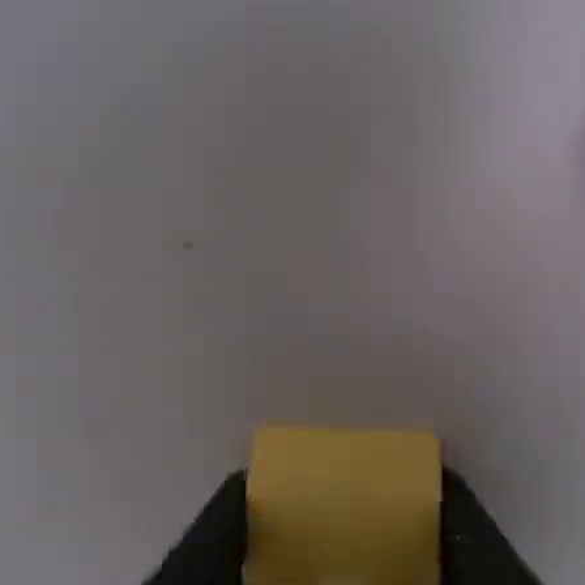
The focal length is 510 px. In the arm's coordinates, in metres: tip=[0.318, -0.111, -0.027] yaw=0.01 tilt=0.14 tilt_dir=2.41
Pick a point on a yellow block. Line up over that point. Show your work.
Yellow block: at (342, 491)
Where the gripper would land: (342, 503)
Offset right in the image ≈ 0.001 m
Offset up in the image ≈ 0.014 m
Image right, in the arm's axes = (cos(yaw), sin(yaw)) = (cos(0.01), sin(0.01)) = (1.000, 0.010)
Image up, in the arm's axes = (-sin(yaw), cos(yaw)) = (-0.010, 1.000)
Move = offset right × image right + offset up × image up = 0.001 × (1.000, 0.010) + 0.014 × (-0.010, 1.000) = (0.001, 0.014) m
Target = tip + move = (0.318, -0.111) + (0.001, 0.014) = (0.319, -0.097) m
Distance to move = √(0.001² + 0.014²) = 0.014 m
Lined up before the move (within 0.02 m)? 0.014 < 0.02, so yes
